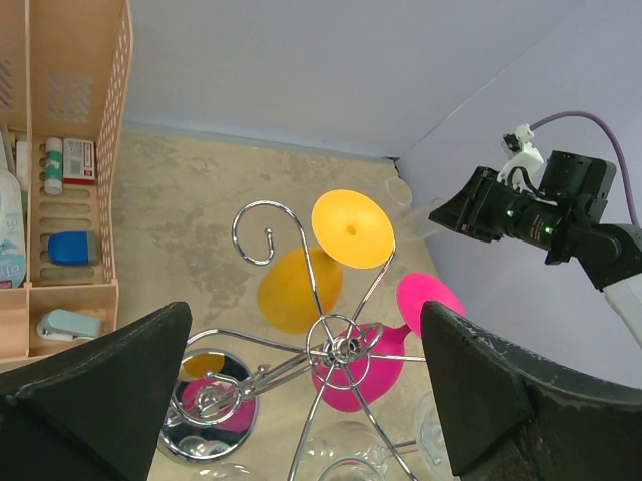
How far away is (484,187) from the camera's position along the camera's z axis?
541 millimetres

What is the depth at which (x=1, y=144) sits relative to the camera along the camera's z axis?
49.3cm

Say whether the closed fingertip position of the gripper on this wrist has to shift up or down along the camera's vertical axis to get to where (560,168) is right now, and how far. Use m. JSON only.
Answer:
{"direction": "up", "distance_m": 0.115}

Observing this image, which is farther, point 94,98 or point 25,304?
point 94,98

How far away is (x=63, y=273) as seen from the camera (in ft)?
1.62

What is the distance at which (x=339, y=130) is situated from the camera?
87.5 cm

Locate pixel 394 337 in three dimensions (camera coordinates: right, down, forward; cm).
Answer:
(6.7, 9.1, 38.1)

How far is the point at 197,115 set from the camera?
70.3cm

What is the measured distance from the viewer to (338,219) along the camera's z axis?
1.066 feet

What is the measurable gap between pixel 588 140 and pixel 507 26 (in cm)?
26.4

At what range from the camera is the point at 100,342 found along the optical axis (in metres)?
0.10

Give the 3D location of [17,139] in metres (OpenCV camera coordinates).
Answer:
(-0.414, -0.140, 0.517)

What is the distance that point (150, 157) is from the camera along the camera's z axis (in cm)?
64.1

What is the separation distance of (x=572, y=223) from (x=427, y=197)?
566mm

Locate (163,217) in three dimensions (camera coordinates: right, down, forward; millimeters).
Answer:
(-254, -41, 606)

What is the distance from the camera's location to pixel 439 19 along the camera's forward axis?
2.188ft

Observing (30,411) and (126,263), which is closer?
(30,411)

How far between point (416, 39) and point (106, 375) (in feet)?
2.47

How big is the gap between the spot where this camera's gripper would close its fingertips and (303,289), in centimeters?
23.6

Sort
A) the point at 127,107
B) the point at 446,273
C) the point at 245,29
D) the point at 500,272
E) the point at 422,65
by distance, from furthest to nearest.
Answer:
the point at 446,273, the point at 500,272, the point at 422,65, the point at 127,107, the point at 245,29

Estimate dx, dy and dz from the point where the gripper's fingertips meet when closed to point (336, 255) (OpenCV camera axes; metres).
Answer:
(0.016, -0.016, 0.156)

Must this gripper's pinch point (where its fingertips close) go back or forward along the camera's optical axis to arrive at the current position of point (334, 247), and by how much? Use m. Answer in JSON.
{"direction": "forward", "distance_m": 0.161}

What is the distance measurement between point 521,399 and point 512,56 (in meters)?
0.92

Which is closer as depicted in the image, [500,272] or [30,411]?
[30,411]

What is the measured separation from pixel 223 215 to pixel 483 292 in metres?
0.60

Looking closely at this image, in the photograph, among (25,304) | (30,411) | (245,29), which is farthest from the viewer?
(245,29)

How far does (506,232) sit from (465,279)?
41.5 cm
